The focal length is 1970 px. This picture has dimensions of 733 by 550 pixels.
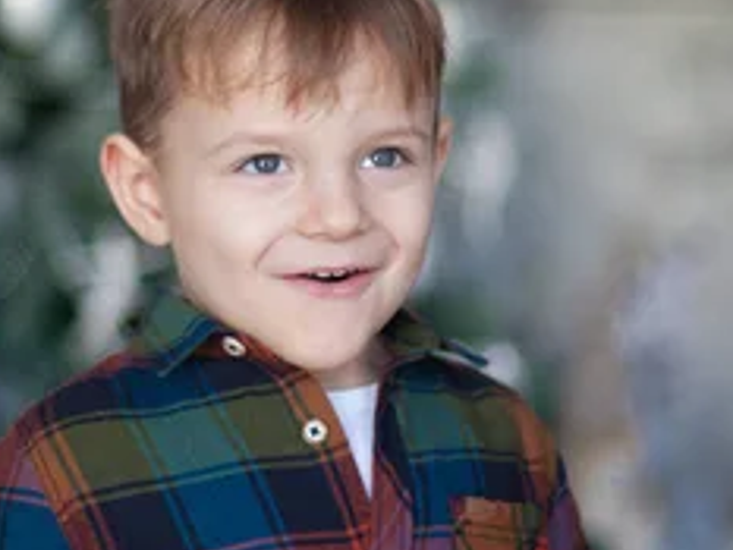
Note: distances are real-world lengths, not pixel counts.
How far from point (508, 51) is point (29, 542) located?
2507 mm

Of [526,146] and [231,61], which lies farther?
[526,146]

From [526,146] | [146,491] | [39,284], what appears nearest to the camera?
[146,491]

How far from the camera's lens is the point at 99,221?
2.62m

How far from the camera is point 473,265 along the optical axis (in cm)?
358

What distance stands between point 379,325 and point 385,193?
83 millimetres

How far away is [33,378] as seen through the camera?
105 inches

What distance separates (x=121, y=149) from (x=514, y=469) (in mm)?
336

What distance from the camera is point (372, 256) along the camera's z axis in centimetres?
122

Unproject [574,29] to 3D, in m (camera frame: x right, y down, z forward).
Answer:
(0.38, -0.45, 3.60)

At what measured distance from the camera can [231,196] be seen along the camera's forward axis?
1.21 metres

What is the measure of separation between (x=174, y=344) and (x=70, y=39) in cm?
143

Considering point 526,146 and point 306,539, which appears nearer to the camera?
point 306,539

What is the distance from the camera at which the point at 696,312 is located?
3653mm

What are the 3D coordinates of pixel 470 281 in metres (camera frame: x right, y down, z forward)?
(0.17, 0.01, 3.19)

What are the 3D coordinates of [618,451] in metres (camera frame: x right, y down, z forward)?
(0.36, 0.25, 2.83)

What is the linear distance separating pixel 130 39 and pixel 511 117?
235 cm

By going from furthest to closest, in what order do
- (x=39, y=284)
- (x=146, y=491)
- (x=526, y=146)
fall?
1. (x=526, y=146)
2. (x=39, y=284)
3. (x=146, y=491)

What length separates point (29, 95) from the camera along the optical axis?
2687mm

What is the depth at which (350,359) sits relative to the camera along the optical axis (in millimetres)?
1266

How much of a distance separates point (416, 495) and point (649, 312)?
6.04 ft

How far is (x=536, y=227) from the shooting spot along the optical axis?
3.64m

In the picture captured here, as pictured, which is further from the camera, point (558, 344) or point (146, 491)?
point (558, 344)
